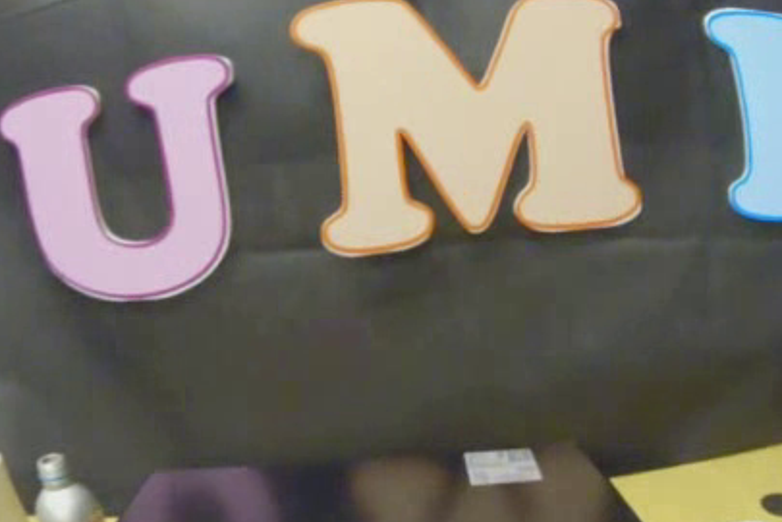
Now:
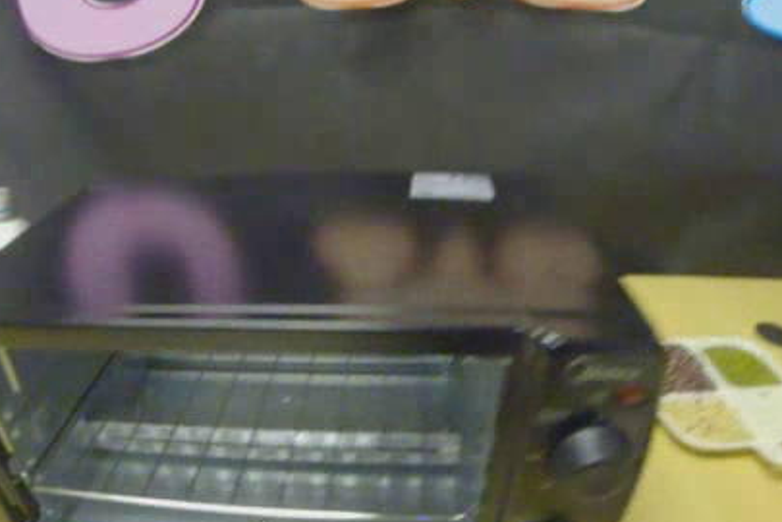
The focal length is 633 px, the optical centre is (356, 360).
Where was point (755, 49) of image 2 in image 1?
[742, 237]
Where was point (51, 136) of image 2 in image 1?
[79, 376]
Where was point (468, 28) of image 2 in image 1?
[481, 260]
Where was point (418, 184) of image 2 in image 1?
[471, 467]
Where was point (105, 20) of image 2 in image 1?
[128, 258]
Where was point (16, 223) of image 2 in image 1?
[73, 492]
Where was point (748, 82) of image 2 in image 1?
[737, 272]
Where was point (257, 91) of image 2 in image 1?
[285, 334]
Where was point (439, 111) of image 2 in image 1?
[458, 349]
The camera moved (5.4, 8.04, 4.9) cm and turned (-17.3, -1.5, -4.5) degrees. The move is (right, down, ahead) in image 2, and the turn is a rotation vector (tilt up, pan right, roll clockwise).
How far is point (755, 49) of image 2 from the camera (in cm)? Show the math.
In image 1: (742, 237)
Lens distortion: too large to triangulate
Estimated depth ~ 50.5 cm
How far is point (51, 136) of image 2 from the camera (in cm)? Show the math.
In image 1: (79, 376)
Lens distortion: too large to triangulate
Estimated depth ~ 65.0 cm
